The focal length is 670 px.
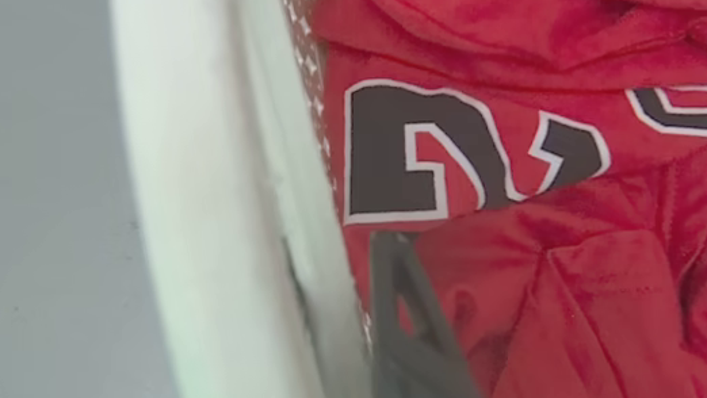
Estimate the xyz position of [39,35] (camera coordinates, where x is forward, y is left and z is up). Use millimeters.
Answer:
(410, 195, 102)

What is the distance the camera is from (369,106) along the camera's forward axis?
231mm

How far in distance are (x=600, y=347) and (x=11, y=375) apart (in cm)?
34.4

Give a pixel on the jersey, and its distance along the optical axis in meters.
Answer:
[574, 287], 0.226 meters

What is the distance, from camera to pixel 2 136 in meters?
0.405

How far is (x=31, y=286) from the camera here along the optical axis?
0.398m

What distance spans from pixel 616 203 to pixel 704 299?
0.143ft

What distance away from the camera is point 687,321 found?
22.7cm

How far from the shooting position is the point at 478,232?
237 mm

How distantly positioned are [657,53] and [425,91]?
0.265 ft

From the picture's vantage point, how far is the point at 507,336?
0.234 metres

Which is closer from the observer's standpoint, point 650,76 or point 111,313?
point 650,76

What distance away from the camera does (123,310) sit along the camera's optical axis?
1.296 feet

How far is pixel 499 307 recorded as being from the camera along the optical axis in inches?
9.07

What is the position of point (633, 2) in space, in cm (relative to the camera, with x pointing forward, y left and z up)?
(21.8, -9.2, 6.5)

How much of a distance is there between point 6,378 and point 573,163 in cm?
35.4
